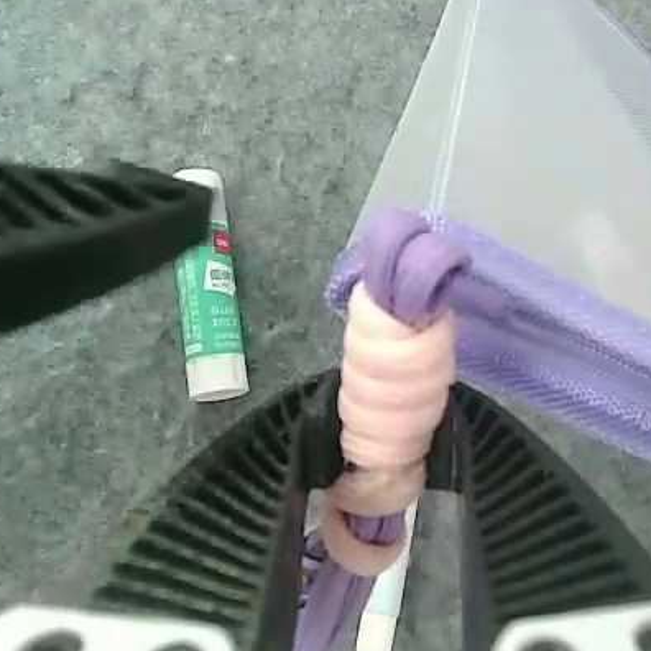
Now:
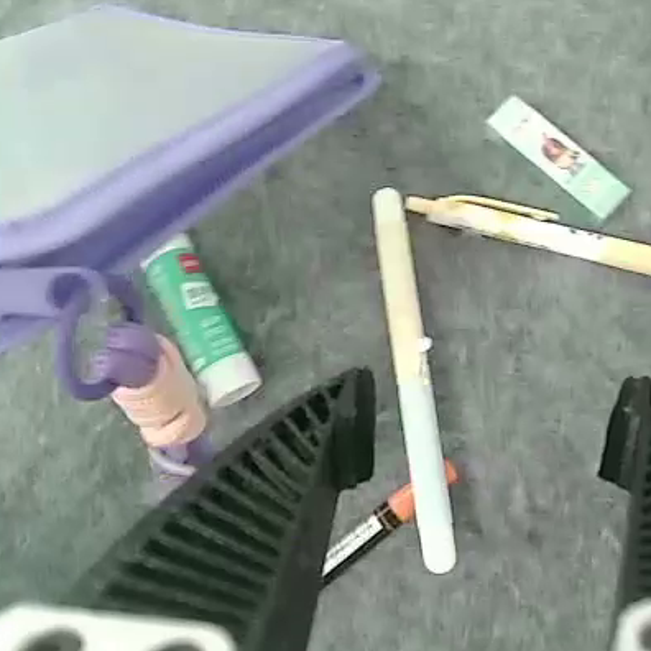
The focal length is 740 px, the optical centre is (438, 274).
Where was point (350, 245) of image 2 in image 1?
hidden
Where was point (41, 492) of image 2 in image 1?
out of view
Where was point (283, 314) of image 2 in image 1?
[294, 331]
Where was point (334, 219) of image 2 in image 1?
hidden
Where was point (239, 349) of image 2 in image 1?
[239, 349]
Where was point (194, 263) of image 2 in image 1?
[225, 244]
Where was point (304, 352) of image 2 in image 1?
[301, 377]
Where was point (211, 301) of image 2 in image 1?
[229, 289]
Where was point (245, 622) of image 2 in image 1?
on the gripper
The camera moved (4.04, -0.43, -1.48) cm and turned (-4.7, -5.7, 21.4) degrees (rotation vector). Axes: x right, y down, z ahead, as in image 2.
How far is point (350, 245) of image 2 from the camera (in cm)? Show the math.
Match in image 1: hidden, so can't triangulate
Depth: about 29.0 cm
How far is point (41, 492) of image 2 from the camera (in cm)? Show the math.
Match in image 1: out of view, so can't triangulate
Depth: about 27.4 cm
